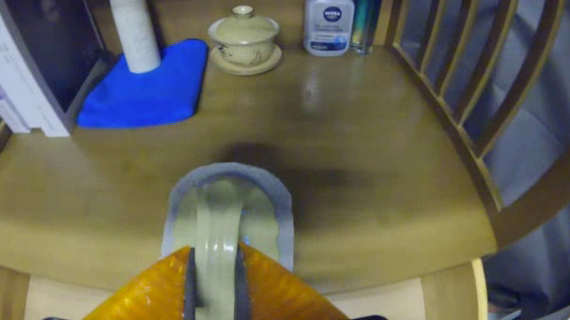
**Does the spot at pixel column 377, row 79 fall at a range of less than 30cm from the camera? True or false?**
False

